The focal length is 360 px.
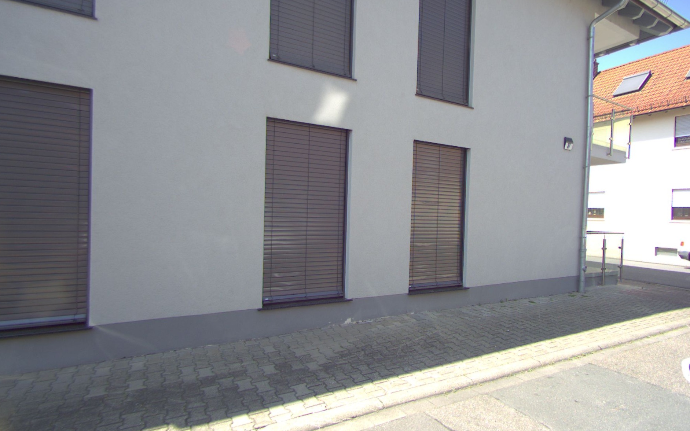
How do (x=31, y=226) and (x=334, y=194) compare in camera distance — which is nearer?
(x=31, y=226)

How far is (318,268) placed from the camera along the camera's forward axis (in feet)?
15.7

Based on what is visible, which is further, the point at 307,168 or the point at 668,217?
the point at 668,217

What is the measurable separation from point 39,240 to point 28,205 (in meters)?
0.32

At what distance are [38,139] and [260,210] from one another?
7.12 ft

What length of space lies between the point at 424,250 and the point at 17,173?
194 inches

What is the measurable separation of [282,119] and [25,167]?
8.35 feet

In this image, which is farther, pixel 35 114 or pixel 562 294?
pixel 562 294

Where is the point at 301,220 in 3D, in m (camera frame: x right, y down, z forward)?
(-0.56, 0.06, 4.68)

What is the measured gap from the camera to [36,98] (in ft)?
11.1

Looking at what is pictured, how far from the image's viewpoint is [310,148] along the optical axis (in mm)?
4695

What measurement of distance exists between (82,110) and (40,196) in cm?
87

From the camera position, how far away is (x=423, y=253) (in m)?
5.67

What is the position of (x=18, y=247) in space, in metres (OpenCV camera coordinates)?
(-2.99, 0.28, 3.34)

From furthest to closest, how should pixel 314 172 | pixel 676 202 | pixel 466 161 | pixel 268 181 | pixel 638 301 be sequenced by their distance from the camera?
pixel 676 202 > pixel 638 301 > pixel 466 161 > pixel 314 172 > pixel 268 181

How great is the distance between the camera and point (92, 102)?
3496mm

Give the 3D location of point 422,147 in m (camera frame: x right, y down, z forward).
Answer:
(1.21, -1.02, 5.61)

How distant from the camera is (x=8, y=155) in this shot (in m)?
3.29

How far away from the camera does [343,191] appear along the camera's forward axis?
4871mm

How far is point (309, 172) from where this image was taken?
4737 millimetres

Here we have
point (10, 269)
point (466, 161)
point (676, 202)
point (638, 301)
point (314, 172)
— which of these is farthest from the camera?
point (676, 202)

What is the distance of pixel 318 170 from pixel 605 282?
7530mm

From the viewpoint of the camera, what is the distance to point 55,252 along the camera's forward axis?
347 cm
